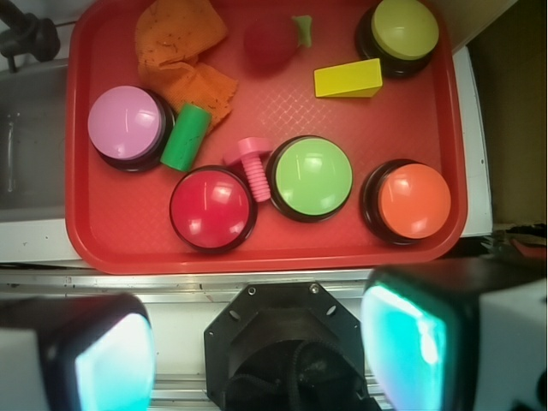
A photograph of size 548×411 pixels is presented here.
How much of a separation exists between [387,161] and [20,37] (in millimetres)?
421

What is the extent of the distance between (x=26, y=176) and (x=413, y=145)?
440 millimetres

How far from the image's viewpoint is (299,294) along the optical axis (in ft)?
0.88

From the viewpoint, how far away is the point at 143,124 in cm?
26.9

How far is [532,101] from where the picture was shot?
9.98 inches

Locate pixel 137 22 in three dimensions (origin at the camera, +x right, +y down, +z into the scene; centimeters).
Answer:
(-13.7, -20.8, 29.9)

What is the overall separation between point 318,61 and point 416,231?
0.662 feet

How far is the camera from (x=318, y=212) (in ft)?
0.87

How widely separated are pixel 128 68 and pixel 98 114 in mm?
68

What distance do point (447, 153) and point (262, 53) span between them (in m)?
0.22

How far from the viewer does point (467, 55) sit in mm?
310

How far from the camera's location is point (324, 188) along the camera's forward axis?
0.27 m

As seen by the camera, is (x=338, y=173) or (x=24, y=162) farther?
(x=24, y=162)

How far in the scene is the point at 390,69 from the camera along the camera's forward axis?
0.939 ft

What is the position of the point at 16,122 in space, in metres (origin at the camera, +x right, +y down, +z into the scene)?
(-0.294, -0.105, 0.314)

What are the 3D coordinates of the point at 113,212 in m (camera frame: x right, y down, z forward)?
(-0.152, 0.003, 0.289)

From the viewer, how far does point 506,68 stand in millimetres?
277

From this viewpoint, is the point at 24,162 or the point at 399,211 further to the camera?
the point at 24,162

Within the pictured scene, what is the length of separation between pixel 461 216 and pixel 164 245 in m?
0.30

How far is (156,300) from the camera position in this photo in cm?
28.1
